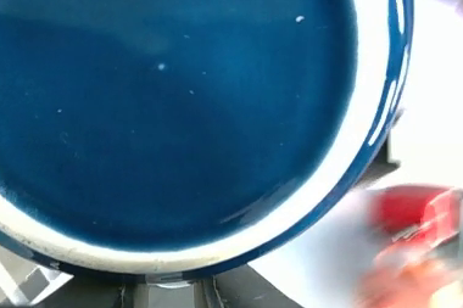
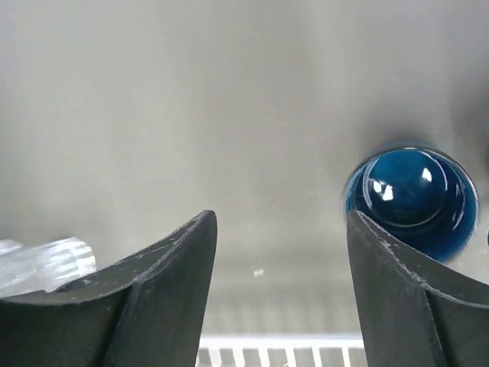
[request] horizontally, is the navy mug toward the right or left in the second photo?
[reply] right
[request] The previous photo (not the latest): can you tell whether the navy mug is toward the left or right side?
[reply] left
